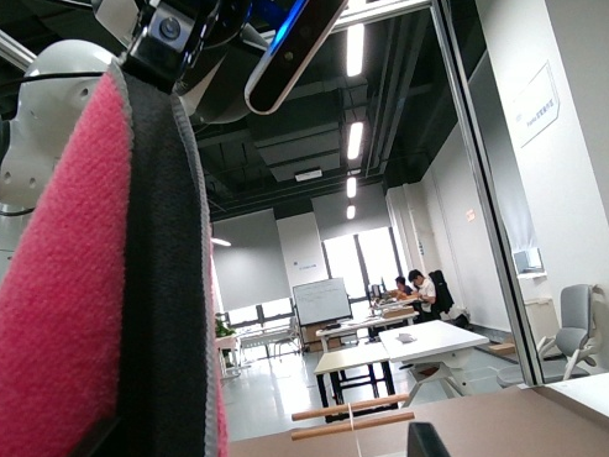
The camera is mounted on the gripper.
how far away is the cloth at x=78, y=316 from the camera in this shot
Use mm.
Looks like 142 mm.
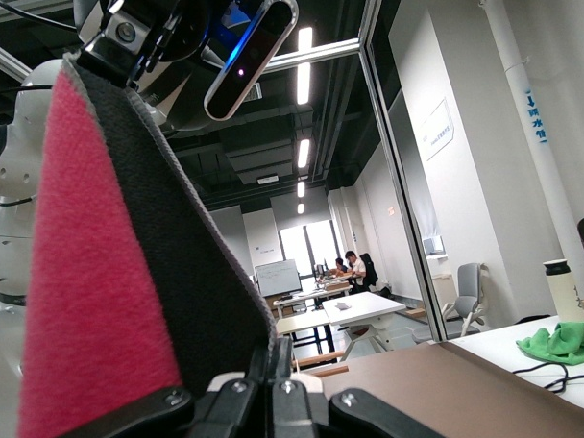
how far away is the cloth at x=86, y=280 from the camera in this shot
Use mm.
Looks like 133 mm.
